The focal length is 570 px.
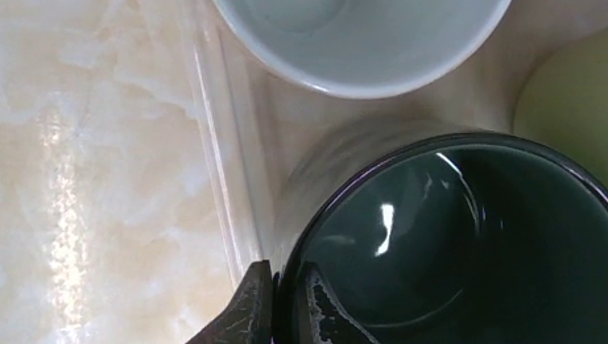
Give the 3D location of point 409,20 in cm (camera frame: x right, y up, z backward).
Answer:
(2.7, 3.9, -14.8)

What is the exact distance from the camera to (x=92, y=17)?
192 millimetres

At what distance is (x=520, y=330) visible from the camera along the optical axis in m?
0.167

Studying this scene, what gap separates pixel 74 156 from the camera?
199 mm

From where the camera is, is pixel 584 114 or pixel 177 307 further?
pixel 177 307

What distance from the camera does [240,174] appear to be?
0.210 m

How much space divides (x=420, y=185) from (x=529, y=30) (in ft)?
0.253

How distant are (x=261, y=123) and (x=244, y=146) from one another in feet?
0.035

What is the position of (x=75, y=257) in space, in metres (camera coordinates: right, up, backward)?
(-0.083, -0.031, -0.206)

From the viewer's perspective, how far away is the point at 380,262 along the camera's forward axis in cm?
19.8

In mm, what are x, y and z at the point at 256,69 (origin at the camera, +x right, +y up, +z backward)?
(-17, 36, -203)

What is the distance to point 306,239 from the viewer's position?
4.87 inches

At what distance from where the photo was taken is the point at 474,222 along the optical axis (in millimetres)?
196

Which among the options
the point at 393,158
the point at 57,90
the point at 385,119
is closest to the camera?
the point at 393,158

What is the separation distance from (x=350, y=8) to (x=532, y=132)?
78mm

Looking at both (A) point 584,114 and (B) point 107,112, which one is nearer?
(A) point 584,114

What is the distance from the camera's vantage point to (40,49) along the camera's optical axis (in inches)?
7.52

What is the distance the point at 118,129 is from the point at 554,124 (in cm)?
14.7

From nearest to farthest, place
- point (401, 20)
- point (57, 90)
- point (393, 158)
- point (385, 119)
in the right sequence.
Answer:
point (393, 158) → point (401, 20) → point (57, 90) → point (385, 119)

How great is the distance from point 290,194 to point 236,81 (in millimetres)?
44

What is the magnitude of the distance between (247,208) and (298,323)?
0.107 metres

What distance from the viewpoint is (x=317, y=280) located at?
4.90 inches
